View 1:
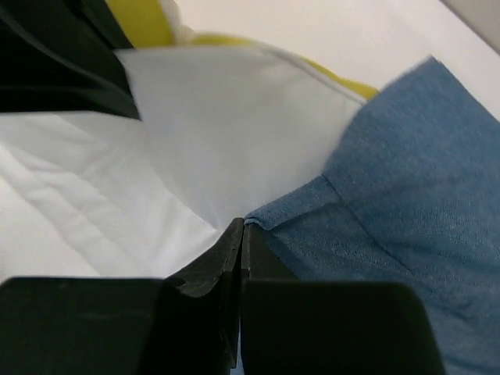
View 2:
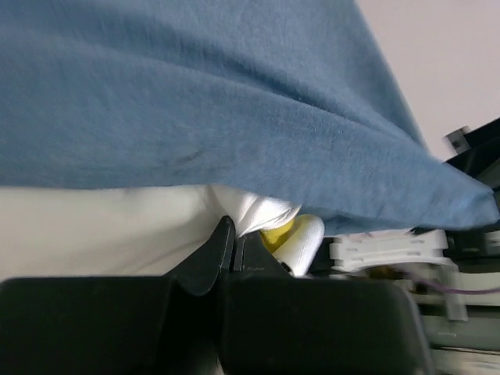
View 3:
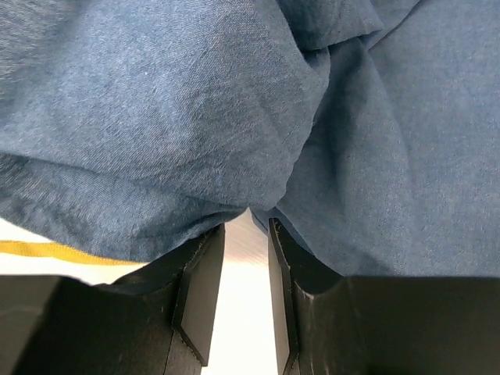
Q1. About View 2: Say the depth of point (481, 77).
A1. 0.619 m

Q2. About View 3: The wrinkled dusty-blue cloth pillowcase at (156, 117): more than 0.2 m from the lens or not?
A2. nope

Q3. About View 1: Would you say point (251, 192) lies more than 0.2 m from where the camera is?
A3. yep

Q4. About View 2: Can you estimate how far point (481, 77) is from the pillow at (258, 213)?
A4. 0.719 m

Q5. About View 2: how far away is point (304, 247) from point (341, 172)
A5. 0.045 m

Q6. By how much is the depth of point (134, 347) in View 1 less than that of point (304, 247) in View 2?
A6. 0.115 m

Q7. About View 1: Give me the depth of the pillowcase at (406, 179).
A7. 0.275 m

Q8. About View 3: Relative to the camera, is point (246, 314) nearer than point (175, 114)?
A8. nope

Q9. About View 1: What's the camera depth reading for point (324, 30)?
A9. 0.355 m

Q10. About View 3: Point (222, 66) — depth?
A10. 0.093 m

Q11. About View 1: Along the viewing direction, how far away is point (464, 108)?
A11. 0.309 m

